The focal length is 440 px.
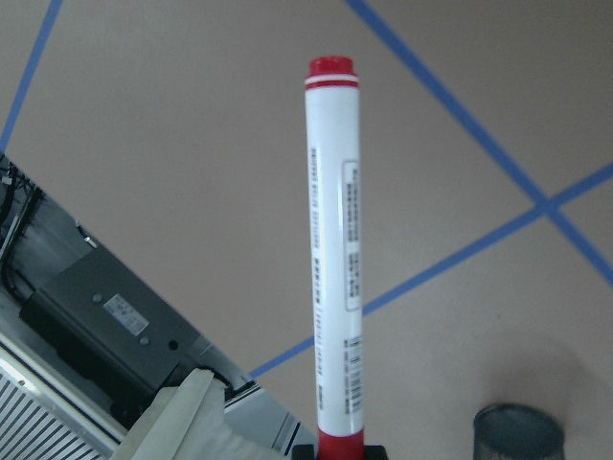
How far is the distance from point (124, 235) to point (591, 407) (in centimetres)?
52.2

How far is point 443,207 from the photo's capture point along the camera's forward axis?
364 mm

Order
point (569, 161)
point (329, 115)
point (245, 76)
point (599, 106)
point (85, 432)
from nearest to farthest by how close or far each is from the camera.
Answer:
point (329, 115) → point (599, 106) → point (569, 161) → point (245, 76) → point (85, 432)

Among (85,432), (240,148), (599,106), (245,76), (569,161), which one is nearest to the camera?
(599,106)

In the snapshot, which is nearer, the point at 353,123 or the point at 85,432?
the point at 353,123

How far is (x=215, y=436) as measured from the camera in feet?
3.35

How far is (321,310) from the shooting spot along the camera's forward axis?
13.2 centimetres

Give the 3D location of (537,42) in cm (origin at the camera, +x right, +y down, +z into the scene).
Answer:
(14.7, -12.1, 28.2)

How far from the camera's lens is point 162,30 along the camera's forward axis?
0.37 meters

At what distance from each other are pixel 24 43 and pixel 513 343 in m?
0.55

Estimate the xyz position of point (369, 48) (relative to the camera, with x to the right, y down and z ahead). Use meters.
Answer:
(0.045, -0.132, 0.320)

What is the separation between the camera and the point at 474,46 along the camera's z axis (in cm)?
29.6

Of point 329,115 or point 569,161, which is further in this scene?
point 569,161

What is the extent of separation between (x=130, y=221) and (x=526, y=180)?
0.40m

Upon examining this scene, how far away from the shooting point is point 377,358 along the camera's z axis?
485 millimetres

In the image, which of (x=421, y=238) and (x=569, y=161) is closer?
(x=569, y=161)

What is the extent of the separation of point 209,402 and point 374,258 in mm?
745

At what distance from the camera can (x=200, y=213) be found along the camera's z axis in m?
0.46

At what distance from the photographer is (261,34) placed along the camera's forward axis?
0.34 metres

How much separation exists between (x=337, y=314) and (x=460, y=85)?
243 millimetres

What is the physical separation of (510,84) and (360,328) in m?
0.24

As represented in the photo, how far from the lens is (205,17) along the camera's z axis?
13.78 inches

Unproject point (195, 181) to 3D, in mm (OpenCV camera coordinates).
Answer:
(-110, -50, 440)
